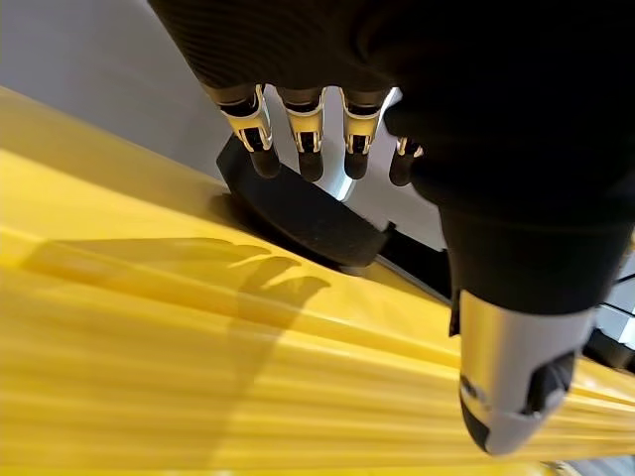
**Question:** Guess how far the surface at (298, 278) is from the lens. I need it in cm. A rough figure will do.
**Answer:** 14 centimeters or so.

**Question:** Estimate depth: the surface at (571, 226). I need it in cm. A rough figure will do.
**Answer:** I'd say 5 centimeters.

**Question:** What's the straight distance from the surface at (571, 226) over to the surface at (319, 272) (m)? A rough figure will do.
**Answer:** I get 0.13 meters.

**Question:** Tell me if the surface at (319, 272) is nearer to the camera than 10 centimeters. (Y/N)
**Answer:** N

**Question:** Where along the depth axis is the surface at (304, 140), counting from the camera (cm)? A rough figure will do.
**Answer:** The depth is 19 centimeters.

